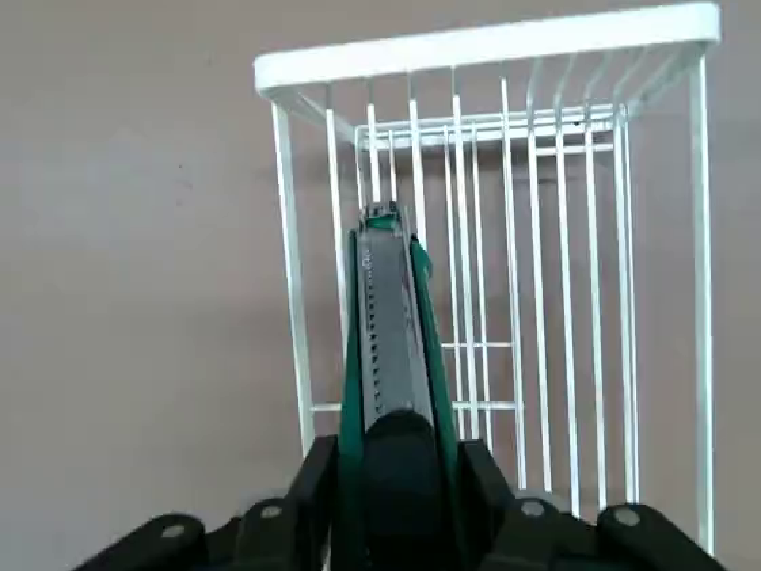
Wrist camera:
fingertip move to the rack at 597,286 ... Right 4.7 inches / up 0.8 inches / forward 8.5 inches
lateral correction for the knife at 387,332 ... Left 0.2 inches
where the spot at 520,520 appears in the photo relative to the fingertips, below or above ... Below
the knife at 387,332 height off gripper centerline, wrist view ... Up 1.5 inches
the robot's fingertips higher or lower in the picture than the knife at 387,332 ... Lower
